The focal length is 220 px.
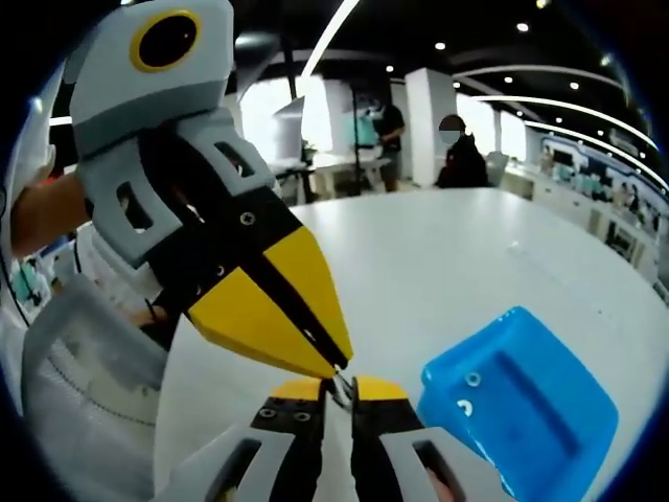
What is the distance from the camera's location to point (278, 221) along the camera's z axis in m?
0.076

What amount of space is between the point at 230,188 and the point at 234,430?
0.273ft

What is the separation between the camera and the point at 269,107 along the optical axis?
254.4 cm

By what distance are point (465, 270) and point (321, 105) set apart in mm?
3644

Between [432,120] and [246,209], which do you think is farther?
[432,120]

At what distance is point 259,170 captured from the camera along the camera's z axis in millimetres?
82

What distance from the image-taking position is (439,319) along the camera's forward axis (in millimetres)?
234

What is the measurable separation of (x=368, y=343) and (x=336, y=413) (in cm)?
8.4

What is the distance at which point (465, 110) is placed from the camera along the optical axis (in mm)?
2685

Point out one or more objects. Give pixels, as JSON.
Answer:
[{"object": "blue container", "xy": [537, 424]}]

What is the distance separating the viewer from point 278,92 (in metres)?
2.479

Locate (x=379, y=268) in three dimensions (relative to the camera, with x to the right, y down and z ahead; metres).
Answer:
(0.066, 0.004, 0.339)

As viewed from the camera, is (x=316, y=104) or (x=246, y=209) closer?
(x=246, y=209)

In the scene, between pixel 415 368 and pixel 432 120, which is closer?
pixel 415 368

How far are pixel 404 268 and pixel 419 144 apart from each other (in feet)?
11.152

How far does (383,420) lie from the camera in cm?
6.4

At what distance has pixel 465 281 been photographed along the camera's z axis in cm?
28.5

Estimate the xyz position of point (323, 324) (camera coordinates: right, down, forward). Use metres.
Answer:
(-0.005, 0.020, 0.072)
